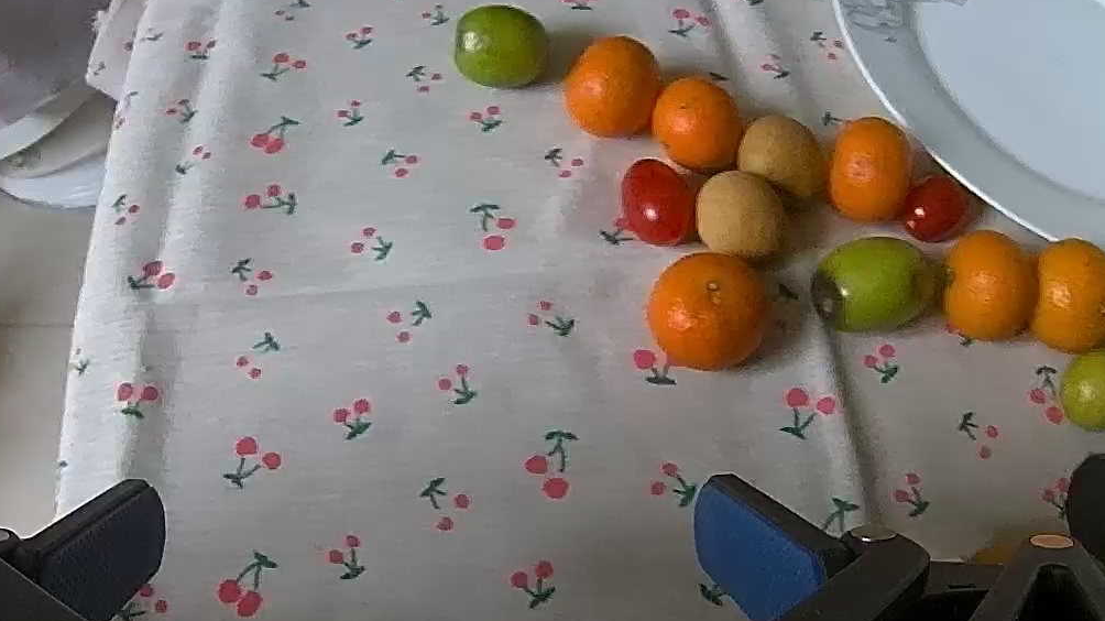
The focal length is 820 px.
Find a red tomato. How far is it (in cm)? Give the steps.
Position in the image: (653, 195)
Endpoints: (622, 202), (693, 202)
Apparent span = 693 − 622 = 71 px
Physical span ≈ 2.1 cm
Distance = focal length × physical span / apparent span = 820 × 2.1 / 71 = 24.3 cm
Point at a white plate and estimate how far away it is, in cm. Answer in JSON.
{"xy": [1032, 55], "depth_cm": 24.7}
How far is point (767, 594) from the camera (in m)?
0.107
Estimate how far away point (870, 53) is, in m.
0.244
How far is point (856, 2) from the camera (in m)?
0.258
